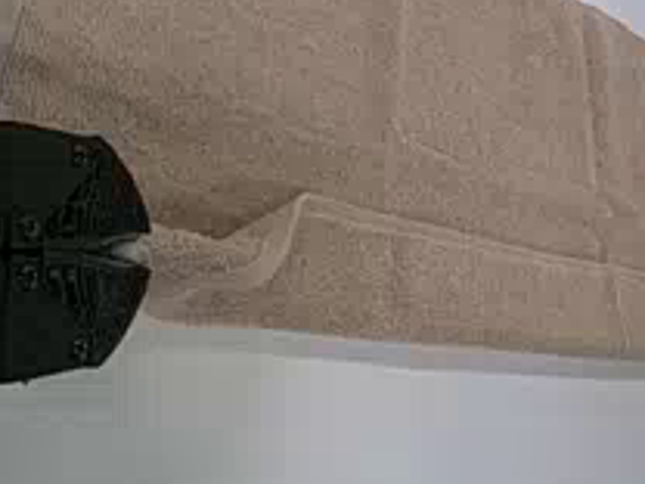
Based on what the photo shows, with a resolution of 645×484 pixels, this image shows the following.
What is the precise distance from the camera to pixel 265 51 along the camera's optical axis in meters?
0.32

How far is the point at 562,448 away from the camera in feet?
1.34

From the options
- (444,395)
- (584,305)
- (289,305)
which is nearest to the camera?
(289,305)

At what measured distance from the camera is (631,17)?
1.809 feet

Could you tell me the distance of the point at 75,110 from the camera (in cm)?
26.8

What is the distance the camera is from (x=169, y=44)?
11.41 inches

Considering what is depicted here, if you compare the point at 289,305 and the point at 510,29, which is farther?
the point at 510,29

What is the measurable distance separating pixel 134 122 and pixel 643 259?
1.242 feet

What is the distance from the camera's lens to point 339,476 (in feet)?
1.04

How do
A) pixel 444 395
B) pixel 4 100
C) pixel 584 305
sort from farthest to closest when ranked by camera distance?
pixel 584 305 → pixel 444 395 → pixel 4 100

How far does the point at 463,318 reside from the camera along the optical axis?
14.30 inches

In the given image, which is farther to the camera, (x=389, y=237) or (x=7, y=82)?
(x=389, y=237)

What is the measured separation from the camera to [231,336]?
11.77 inches

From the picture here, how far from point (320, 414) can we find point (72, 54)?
0.19m

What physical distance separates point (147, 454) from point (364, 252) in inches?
5.29

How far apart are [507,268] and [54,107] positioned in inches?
10.05

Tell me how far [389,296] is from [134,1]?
0.18m

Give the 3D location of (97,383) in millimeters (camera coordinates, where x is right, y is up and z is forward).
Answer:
(-86, -54, 264)

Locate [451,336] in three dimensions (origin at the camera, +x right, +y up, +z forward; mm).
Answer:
(70, -51, 360)

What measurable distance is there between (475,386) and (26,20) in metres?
0.28

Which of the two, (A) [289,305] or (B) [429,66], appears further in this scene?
(B) [429,66]

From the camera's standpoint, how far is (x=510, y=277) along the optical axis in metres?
0.39

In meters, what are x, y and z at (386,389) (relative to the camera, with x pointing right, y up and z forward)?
(0.033, -0.075, 0.340)
